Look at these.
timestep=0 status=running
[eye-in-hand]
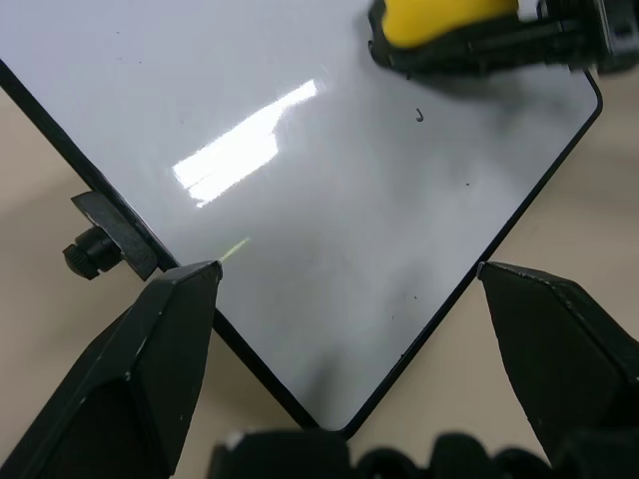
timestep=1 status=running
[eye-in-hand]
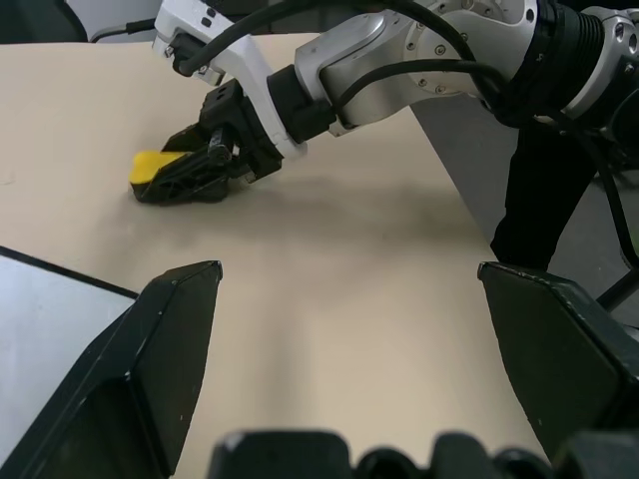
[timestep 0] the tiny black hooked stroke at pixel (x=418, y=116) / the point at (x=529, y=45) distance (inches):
1.9
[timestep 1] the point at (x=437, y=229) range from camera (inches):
11.8
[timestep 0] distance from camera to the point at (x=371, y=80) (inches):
6.5
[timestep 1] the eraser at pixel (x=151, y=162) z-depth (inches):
11.7
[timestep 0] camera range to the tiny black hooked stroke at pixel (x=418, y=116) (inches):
6.8
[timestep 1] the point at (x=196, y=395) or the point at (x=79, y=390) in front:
point at (x=79, y=390)
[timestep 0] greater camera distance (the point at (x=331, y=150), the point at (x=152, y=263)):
point at (x=331, y=150)
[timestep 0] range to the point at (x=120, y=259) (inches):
4.1
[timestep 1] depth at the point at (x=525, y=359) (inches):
3.2
